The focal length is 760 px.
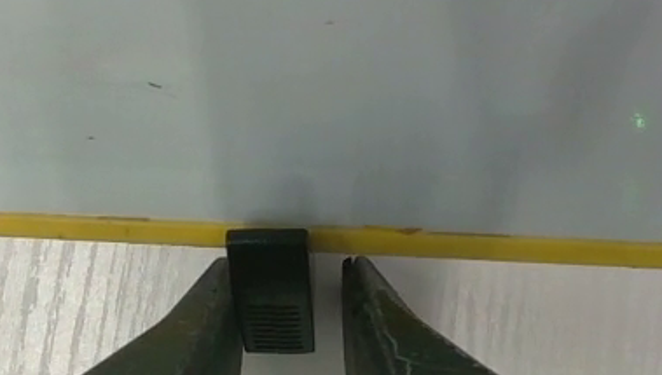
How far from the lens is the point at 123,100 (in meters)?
0.157

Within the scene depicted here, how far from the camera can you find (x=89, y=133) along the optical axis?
0.156 meters

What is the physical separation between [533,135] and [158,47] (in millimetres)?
80

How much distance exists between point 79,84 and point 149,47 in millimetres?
17

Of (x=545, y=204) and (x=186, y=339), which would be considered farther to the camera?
(x=545, y=204)

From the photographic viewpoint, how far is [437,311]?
6.04 inches

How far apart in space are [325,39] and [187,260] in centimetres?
5.4

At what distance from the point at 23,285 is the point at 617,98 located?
0.420 feet

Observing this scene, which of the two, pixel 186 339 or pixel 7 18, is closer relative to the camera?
pixel 186 339

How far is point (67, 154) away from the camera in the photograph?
156 mm

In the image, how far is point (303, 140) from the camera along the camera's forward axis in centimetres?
15.6

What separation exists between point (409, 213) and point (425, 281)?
0.56 inches

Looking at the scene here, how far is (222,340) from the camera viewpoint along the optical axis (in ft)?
0.365

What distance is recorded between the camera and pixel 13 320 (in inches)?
6.05

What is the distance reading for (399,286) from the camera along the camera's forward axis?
0.154 metres

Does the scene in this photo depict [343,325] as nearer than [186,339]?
No

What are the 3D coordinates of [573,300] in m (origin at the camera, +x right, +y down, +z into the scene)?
(0.049, 0.023, 0.154)

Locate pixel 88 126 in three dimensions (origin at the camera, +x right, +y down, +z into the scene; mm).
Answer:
(-51, -13, 156)

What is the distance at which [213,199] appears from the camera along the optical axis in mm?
156

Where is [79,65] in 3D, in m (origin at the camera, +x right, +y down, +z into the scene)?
(-0.053, -0.026, 0.157)

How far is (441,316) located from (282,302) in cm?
3.4
